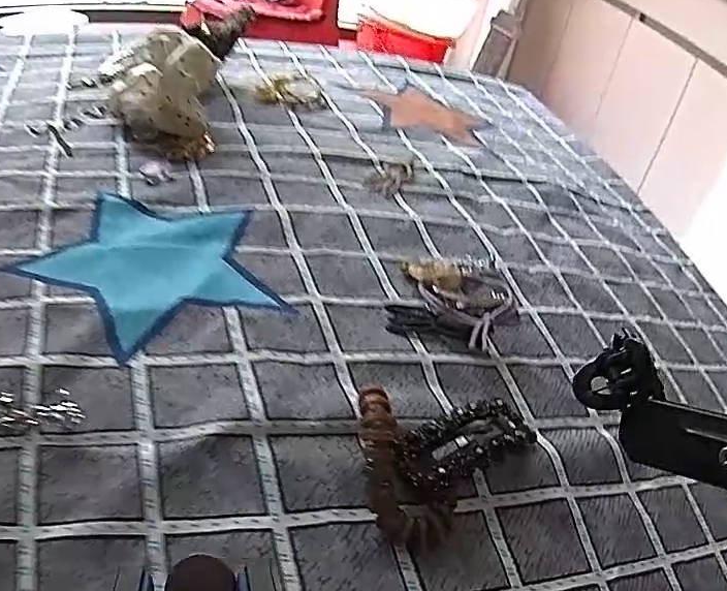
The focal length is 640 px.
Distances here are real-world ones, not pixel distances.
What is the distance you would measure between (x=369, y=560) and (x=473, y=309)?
0.157m

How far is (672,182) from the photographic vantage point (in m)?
1.602

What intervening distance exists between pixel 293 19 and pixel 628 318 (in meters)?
1.515

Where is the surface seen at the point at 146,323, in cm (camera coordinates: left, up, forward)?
(9.3, -1.1, 26.4)

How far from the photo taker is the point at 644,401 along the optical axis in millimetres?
178

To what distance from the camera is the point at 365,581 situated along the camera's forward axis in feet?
0.656

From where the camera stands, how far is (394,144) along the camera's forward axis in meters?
0.484

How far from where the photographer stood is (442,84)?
65.6 cm

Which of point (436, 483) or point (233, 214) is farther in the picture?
point (233, 214)

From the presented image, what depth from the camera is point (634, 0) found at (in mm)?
1662

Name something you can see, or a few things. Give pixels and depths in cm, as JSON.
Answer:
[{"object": "brown spiral scrunchie", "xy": [382, 453], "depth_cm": 21.7}, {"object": "black beaded barrette", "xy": [469, 439], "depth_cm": 25.0}]

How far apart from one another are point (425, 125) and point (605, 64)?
157.3 centimetres

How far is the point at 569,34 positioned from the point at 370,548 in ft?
6.873

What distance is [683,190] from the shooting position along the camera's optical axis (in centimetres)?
157.0

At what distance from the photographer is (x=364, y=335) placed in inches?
11.68

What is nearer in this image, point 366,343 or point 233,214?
point 366,343

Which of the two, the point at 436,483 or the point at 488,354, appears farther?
the point at 488,354

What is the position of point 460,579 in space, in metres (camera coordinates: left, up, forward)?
(-0.039, -0.098, 0.212)
